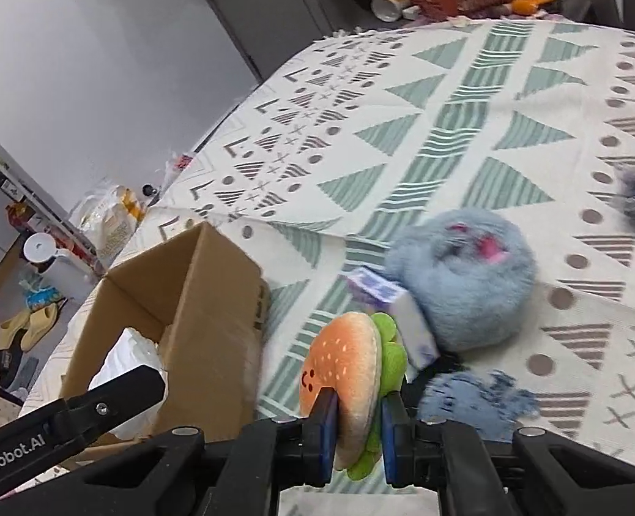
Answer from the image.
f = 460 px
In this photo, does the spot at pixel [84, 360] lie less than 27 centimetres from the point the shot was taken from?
No.

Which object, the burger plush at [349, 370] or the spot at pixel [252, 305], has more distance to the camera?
That's the spot at pixel [252, 305].

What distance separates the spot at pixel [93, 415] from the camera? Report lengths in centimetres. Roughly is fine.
14 centimetres, roughly.

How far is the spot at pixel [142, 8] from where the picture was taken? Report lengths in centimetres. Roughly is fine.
Around 139 centimetres.

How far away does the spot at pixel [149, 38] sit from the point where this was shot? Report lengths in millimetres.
1449 millimetres or so.

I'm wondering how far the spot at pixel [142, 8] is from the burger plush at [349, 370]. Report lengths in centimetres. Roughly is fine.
Around 170 centimetres.

